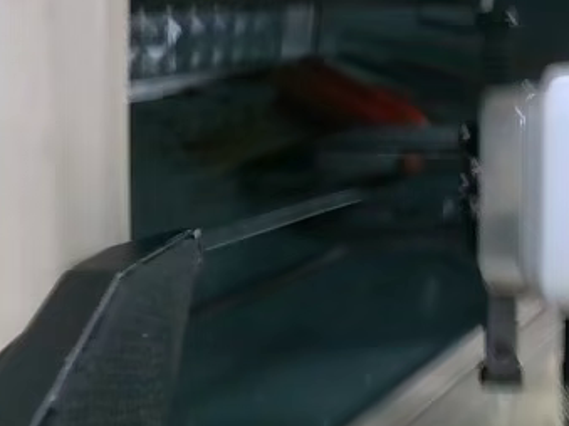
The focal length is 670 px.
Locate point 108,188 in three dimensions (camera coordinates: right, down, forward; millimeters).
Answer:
(-25, -4, 101)

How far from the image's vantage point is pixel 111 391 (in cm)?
7.3

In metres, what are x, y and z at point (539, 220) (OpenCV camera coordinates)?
(0.052, 0.002, 0.130)

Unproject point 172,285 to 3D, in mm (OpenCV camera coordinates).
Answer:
(-15, 10, 95)

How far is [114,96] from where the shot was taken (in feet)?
0.32

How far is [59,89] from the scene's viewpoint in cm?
9.2

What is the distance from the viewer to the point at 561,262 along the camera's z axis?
12.8 centimetres

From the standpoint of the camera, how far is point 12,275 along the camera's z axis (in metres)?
0.10

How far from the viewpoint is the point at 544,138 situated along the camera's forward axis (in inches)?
5.07

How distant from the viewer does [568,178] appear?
4.97 inches

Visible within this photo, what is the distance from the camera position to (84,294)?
0.08 metres

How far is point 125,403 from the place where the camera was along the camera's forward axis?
0.08 m
